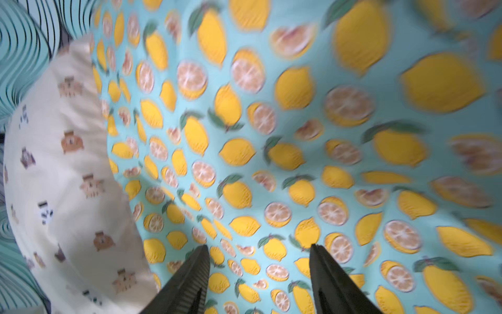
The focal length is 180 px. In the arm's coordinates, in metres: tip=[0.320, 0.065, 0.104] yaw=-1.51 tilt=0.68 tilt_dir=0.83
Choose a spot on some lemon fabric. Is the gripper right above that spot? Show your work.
Lemon fabric: pixel (304, 123)
Where the gripper would land: (288, 221)
Gap right in the picture ≈ 0.019 m
Gap up in the picture ≈ 0.071 m
Picture right, in the arm's axes = (cos(yaw), sin(yaw)) = (cos(-1.51), sin(-1.51)) = (0.061, -0.998)
Picture up, in the arm's axes = (-sin(yaw), cos(yaw)) = (0.998, 0.061)
Move = gap right × picture right + gap up × picture up = 0.019 × (0.061, -0.998) + 0.071 × (0.998, 0.061) = (0.072, -0.015) m
Goal = tip + move = (0.320, 0.065) + (0.072, -0.015) = (0.392, 0.050) m
Length of the move = √(0.072² + (-0.015)²) = 0.074 m
Lined up (within 0.02 m)? 0.074 ≥ 0.02, so no
